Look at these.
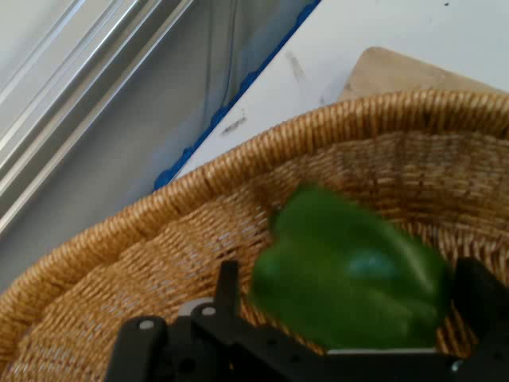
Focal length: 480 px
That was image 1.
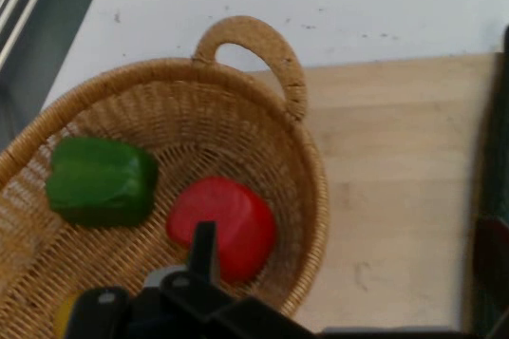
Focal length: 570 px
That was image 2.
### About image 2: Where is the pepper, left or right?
left

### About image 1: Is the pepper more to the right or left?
right

